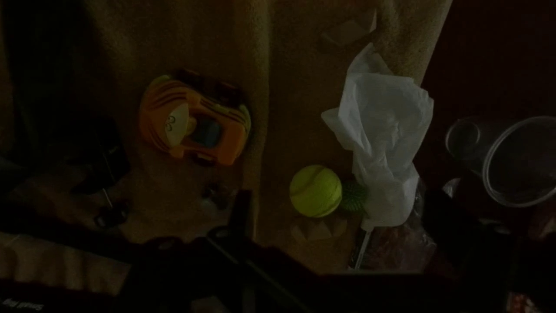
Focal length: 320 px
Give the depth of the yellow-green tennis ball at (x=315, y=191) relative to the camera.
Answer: 35.6 cm
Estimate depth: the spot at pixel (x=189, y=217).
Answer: 41.2 cm
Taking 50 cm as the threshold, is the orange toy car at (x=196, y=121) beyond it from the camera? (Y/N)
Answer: N
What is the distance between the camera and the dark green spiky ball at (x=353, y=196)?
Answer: 39.0 cm
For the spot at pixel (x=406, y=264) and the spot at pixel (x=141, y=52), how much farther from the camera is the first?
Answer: 8.1 cm
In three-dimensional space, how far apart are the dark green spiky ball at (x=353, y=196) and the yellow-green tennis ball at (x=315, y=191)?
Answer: 6.2 cm
